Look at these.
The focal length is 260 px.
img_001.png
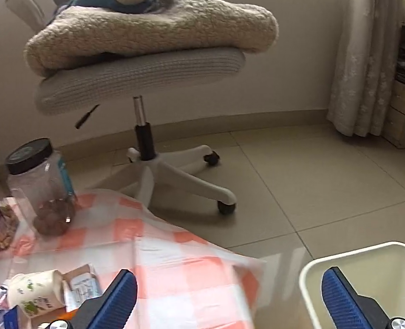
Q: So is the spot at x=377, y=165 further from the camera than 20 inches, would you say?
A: Yes.
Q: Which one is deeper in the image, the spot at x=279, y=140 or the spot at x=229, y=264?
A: The spot at x=279, y=140.
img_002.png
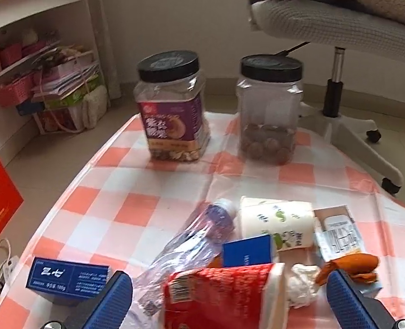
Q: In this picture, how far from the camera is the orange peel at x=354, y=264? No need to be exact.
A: 8 inches.
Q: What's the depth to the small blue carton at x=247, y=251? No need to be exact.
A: 9 inches.
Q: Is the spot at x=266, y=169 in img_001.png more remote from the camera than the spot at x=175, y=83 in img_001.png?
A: Yes.
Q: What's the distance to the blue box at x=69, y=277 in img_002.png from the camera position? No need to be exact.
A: 9 inches.
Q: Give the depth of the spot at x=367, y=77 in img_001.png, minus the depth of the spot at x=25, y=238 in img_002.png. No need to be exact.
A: 14 inches.
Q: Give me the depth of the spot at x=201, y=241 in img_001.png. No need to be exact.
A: 17 inches.
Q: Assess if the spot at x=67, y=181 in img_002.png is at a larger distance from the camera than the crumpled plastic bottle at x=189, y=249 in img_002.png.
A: Yes.
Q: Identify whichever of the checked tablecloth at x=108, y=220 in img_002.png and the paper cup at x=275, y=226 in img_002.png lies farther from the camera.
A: The checked tablecloth.
